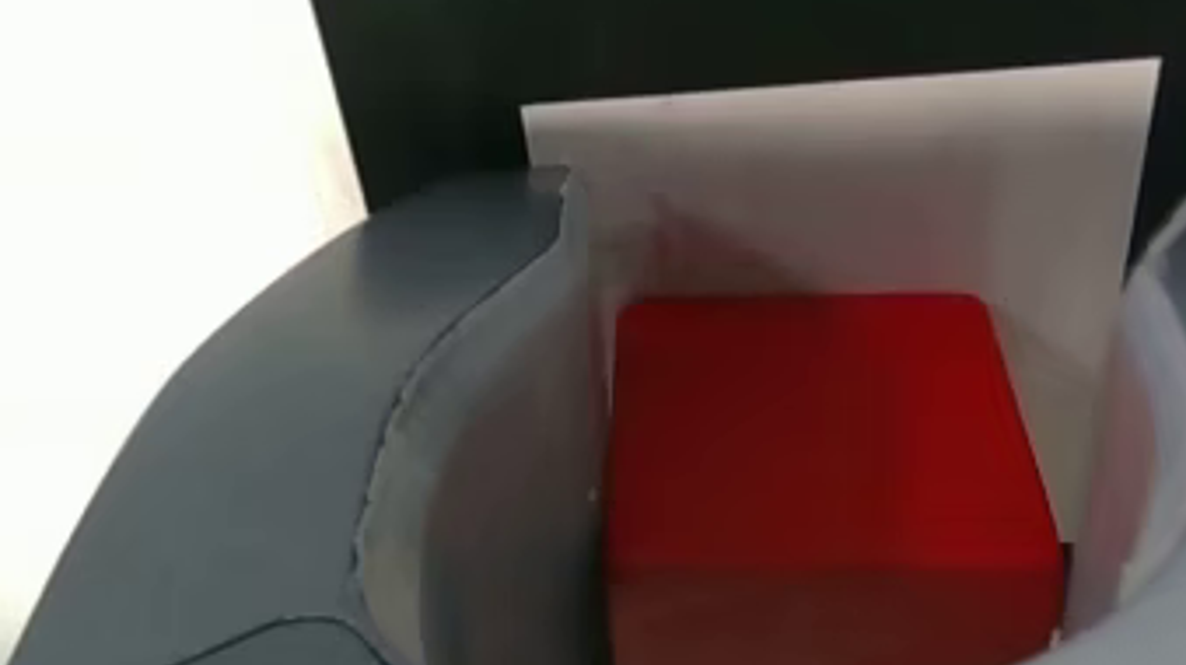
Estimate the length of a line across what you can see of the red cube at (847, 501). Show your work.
Actual size ≈ 3.9 cm
Endpoints: (607, 510), (1044, 494)
Apparent size = √((1044 − 607)² + (510 − 494)²) = 437 px
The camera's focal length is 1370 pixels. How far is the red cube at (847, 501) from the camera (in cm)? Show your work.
Distance = focal length × actual size / apparent size = 1370 × 3.9 / 437 = 12.2 cm
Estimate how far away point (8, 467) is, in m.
0.174
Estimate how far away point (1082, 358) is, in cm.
15.2
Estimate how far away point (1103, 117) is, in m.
0.132
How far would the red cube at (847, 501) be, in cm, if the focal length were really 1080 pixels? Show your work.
Distance = focal length × actual size / apparent size = 1080 × 3.9 / 437 = 9.6 cm
